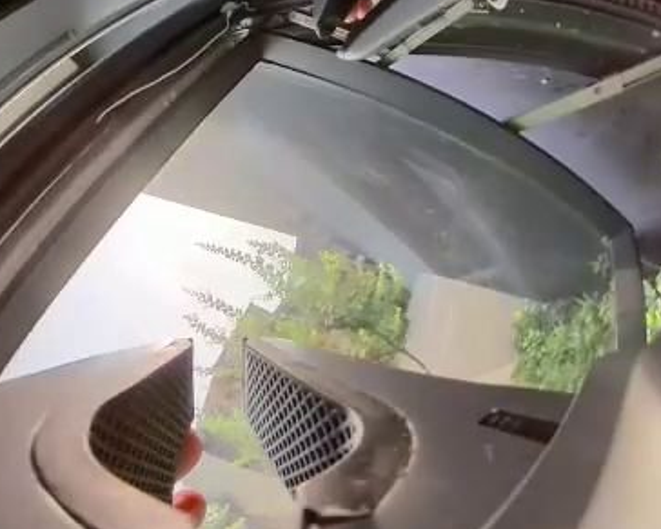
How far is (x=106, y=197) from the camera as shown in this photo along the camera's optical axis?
20.5cm

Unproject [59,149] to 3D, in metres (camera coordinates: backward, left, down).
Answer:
(-0.150, 0.239, -0.096)

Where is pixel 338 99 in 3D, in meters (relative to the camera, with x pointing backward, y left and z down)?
(-0.384, -0.026, -0.250)

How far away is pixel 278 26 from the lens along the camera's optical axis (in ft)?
1.053

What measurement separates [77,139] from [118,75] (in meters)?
0.094

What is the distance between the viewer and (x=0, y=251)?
4.88 inches

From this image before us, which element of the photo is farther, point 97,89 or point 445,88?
point 445,88

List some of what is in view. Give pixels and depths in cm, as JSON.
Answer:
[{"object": "dark channel", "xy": [53, 200], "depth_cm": 15.7}]

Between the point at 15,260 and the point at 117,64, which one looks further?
the point at 117,64

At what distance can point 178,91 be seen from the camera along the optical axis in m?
0.248

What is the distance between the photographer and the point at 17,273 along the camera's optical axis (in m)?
0.141

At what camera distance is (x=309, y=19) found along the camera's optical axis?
0.311m

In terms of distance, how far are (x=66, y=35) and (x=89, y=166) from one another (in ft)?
2.704

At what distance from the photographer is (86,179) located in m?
0.181

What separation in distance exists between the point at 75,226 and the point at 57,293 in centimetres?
7.2

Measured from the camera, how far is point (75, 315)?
0.607ft

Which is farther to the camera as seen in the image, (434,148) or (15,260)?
(434,148)

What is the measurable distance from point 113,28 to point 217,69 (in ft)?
0.590
